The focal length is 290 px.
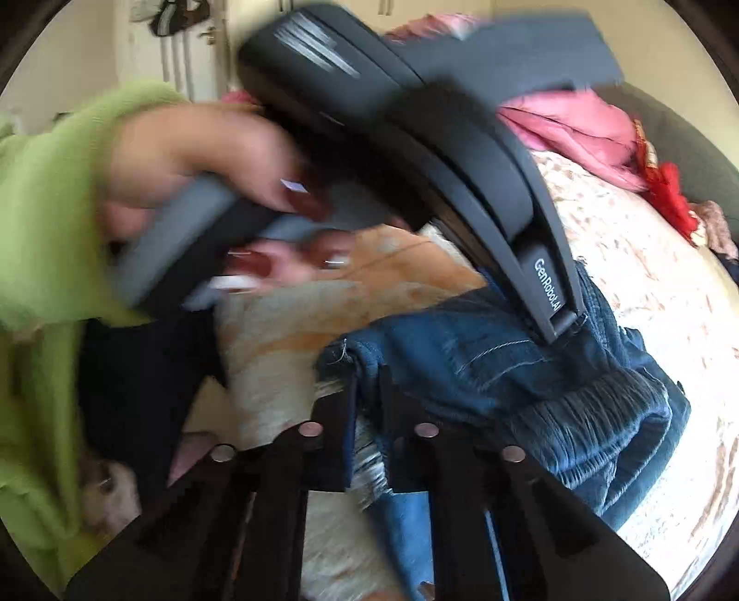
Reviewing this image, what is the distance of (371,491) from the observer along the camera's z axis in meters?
0.109

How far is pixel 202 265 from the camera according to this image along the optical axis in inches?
3.29

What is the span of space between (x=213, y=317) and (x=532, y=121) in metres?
0.714

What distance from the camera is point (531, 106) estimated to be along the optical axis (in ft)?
1.309

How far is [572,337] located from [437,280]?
0.347 ft

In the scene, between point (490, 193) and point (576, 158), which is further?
point (576, 158)

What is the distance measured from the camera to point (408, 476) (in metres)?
0.071

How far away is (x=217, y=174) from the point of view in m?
0.067

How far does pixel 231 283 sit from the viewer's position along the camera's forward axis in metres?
0.092

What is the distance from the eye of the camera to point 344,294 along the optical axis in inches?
7.78

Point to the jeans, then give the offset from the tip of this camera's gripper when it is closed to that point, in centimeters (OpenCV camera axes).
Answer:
(508, 383), offset (6.2, -0.1, -1.7)

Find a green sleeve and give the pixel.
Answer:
(42, 208)

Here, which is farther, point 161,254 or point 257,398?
point 257,398

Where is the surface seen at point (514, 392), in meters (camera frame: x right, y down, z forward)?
(0.066, 0.040, 0.111)

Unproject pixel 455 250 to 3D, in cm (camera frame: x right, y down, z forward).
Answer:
(7.1, -4.3, 21.9)

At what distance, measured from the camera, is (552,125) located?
0.462 metres

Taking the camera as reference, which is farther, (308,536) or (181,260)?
(308,536)

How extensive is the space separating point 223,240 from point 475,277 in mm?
177

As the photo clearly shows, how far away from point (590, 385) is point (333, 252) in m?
0.136
